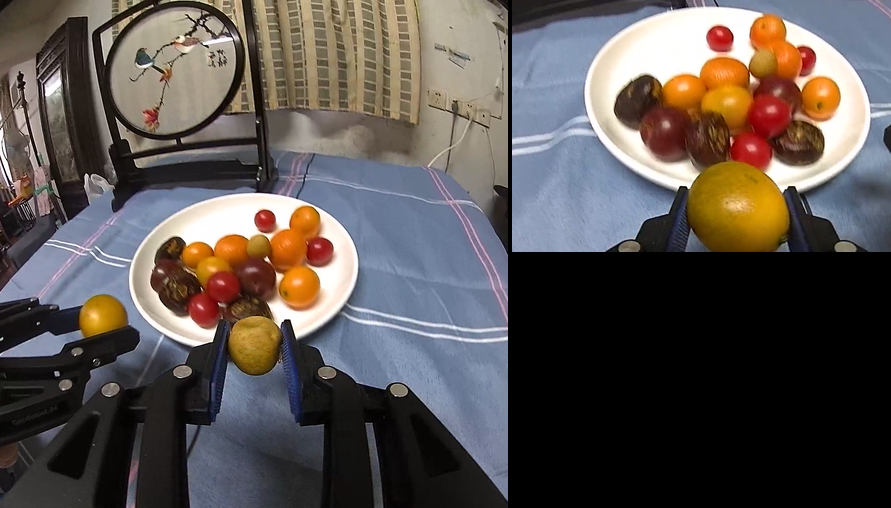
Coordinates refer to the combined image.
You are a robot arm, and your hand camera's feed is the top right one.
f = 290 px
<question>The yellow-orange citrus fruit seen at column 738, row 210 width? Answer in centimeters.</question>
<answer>About 4.0 cm, judging by the image.</answer>
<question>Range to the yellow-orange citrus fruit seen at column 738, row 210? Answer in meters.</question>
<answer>It's 0.093 m away.</answer>
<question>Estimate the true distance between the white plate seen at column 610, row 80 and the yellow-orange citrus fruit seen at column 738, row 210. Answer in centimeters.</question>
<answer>That's roughly 20.2 cm.</answer>
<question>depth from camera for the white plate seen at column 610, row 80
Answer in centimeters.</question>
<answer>Around 24.3 cm.</answer>
